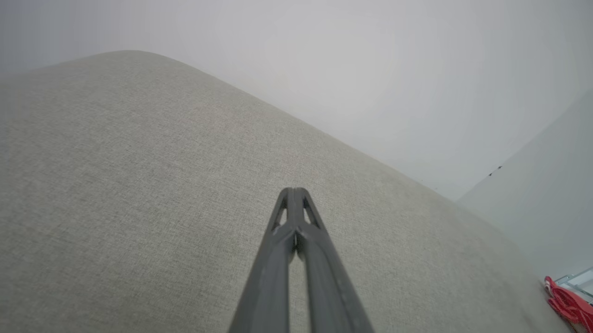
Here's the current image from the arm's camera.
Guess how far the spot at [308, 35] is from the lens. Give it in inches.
It's about 22.3 inches away.

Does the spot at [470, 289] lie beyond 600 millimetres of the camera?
No.

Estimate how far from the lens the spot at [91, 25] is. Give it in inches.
23.6 inches, roughly.

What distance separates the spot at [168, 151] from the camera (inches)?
Around 9.7 inches.

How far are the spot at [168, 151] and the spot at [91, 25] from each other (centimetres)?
They're about 65.3 centimetres apart.

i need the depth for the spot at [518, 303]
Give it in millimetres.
The spot at [518, 303] sits about 334 millimetres away.

